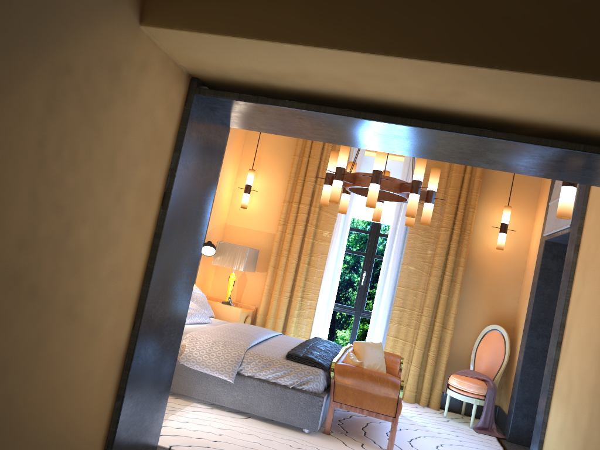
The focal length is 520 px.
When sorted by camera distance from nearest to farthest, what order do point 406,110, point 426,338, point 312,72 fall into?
point 312,72 → point 406,110 → point 426,338

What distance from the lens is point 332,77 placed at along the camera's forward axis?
92.3 inches

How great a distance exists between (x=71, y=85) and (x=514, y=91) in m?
1.70

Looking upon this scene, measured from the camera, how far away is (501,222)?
623cm

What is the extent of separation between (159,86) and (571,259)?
12.4 feet

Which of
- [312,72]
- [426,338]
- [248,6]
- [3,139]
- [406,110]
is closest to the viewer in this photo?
[3,139]

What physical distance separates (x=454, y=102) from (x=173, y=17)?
1.28 m

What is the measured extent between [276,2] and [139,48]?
0.63m

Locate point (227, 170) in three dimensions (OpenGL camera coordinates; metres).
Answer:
(-0.96, 0.85, -6.82)

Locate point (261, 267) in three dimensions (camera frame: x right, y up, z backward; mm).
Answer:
(-515, -424, -6976)

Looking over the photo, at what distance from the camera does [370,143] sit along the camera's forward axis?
2.98 meters

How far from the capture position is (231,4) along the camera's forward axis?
2152 mm

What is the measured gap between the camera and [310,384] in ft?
14.0

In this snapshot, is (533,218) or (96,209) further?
(533,218)

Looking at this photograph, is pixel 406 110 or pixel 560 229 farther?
pixel 560 229

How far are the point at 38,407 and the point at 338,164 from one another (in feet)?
10.4

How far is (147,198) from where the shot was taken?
8.43 ft

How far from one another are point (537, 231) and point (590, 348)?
2631 mm

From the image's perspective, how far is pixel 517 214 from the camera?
642cm

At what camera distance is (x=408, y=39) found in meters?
1.99

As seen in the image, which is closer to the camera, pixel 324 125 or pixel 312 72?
pixel 312 72

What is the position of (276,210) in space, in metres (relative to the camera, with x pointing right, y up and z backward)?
(-0.32, 0.35, -7.02)

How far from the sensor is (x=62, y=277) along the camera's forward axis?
206 centimetres
